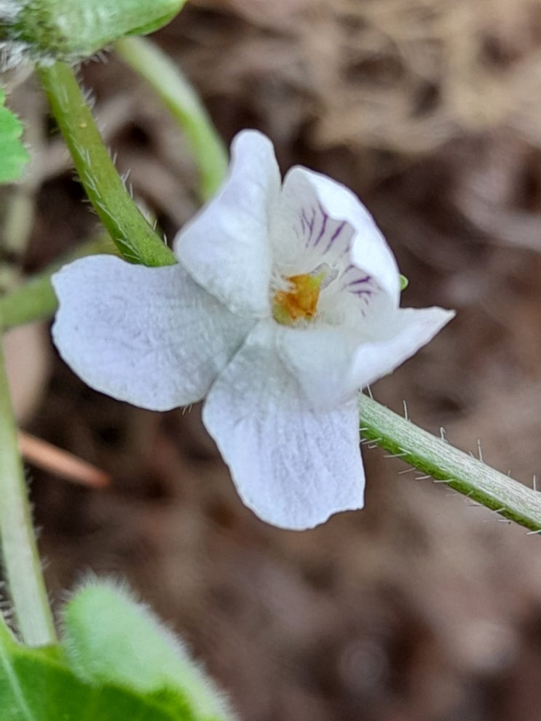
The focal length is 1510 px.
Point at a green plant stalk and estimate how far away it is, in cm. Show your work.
Position in the image: (100, 170)
Edges: (46, 67), (149, 265)
Size in the image = √((149 − 46)² + (265 − 67)²) = 223 px
Real size ≈ 1.1 cm
Depth = focal length × real size ÷ size in the image = 1510 × 1.1 ÷ 223 = 7.4 cm
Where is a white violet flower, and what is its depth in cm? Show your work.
Position in the image: (254, 331)
Edges: (97, 255), (362, 465)
Size in the image = √((362 − 97)² + (465 − 255)²) = 338 px
Real size ≈ 1.5 cm
Depth = focal length × real size ÷ size in the image = 1510 × 1.5 ÷ 338 = 6.7 cm
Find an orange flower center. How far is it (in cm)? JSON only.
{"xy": [298, 299], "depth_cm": 7.0}
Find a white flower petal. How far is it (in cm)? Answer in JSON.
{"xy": [283, 439], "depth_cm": 6.7}
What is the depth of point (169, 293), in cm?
6.7
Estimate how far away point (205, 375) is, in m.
0.07
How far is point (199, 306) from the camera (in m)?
0.07
